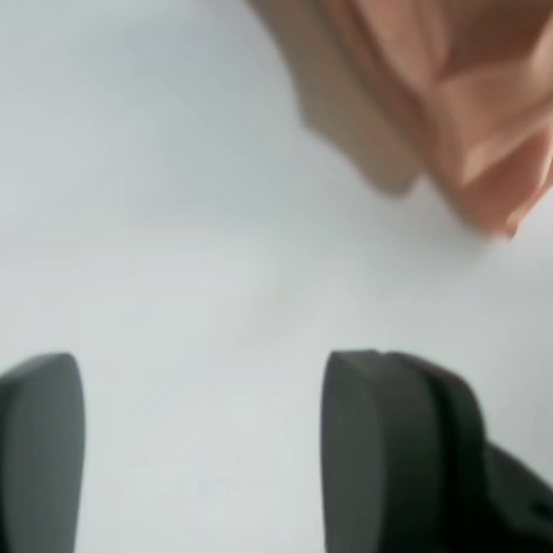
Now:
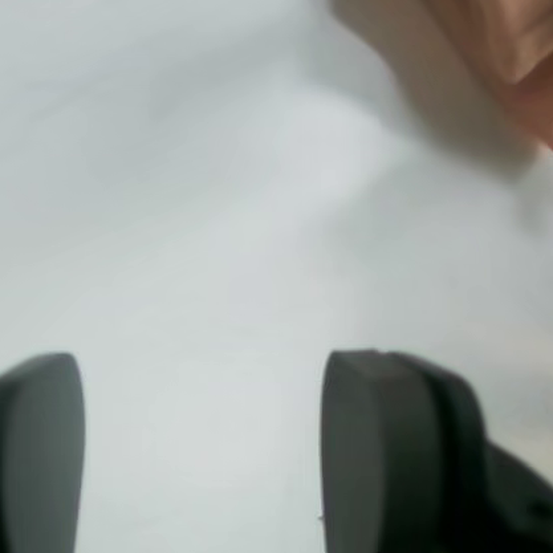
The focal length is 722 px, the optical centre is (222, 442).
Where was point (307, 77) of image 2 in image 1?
[284, 179]
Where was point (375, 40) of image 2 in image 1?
[344, 145]
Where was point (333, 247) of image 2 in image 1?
[310, 325]
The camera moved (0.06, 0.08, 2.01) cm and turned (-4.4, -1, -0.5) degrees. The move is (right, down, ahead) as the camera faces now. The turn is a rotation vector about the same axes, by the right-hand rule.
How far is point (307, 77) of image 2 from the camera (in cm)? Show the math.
In image 1: (284, 179)
Lens distortion: small
Without the rotation = (284, 179) rotated by (4.4, 1, 0.5) degrees = (302, 114)
Parallax in y = 114 - 77 = 37 px
Pixels from centre = 114 - 442 = -328 px
Depth = (focal length * move down - pixels from centre * move ahead) / parallax = (722 * 0.08 - (-328) * 2.01) / 37 = (57.76 - (-659.28)) / 37 = 717.04 / 37 = 19.4 cm
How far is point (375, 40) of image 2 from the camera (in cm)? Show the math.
In image 1: (344, 145)
Lens distortion: small
Without the rotation = (344, 145) rotated by (4.4, 1, 0.5) degrees = (365, 78)
Parallax in y = 78 - 40 = 38 px
Pixels from centre = 78 - 442 = -364 px
Depth = (focal length * move down - pixels from centre * move ahead) / parallax = (722 * 0.08 - (-364) * 2.01) / 38 = (57.76 - (-731.64)) / 38 = 789.4 / 38 = 20.8 cm
